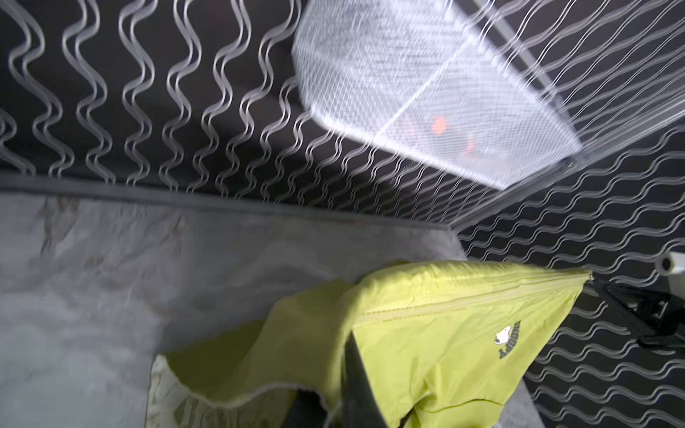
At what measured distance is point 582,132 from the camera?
596mm

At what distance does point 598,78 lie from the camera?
0.456 m

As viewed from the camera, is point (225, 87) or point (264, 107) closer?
point (225, 87)

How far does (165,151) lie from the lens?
0.354m

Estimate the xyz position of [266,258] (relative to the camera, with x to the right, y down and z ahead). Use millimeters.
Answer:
(-130, 96, 433)

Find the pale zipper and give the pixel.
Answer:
(462, 300)

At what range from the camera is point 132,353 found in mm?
283

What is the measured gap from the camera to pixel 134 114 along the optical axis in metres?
0.301

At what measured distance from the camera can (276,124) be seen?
36.8 cm

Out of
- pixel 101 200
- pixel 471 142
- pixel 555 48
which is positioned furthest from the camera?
pixel 555 48

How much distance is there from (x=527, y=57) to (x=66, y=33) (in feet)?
1.904

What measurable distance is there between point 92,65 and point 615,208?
1.037m

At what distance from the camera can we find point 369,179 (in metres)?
0.551

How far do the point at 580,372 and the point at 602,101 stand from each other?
62.7 cm

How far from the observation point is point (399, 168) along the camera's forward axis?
54.4cm

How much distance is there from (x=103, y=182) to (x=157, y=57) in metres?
0.225

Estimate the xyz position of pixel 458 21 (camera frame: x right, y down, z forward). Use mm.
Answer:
(77, -107, 153)

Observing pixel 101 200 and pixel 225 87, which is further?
pixel 101 200
